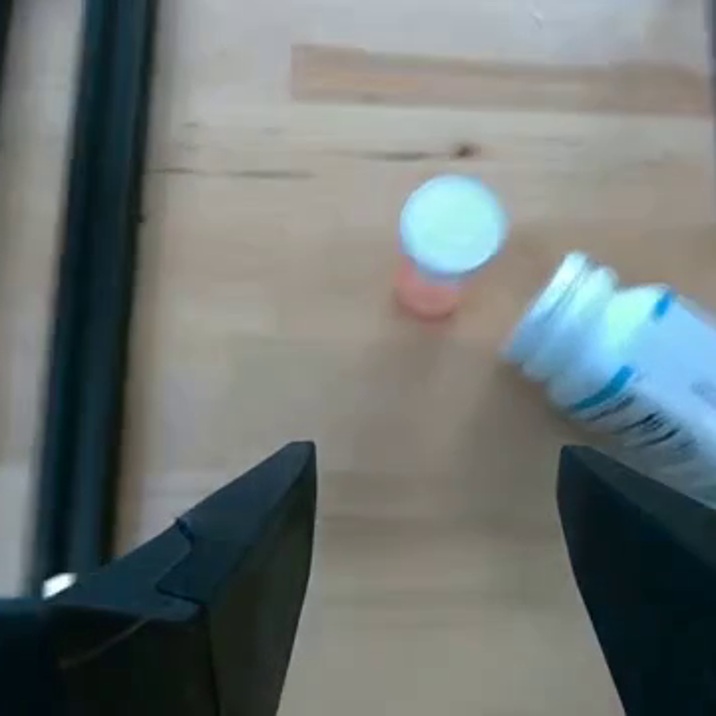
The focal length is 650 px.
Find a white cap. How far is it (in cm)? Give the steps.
Location: (454, 215)
Edge pixels: (411, 257), (492, 193)
Size in the image = sqrt((492 - 411)^2 + (257 - 193)^2) = 103 px
Actual size: about 2.8 cm
Distance = focal length * actual size / size in the image = 650 * 2.8 / 103 = 17.7 cm
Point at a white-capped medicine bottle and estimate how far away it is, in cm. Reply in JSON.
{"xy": [697, 410], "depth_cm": 17.2}
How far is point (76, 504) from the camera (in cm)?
20.0
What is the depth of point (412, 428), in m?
0.221
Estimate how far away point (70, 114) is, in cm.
23.3
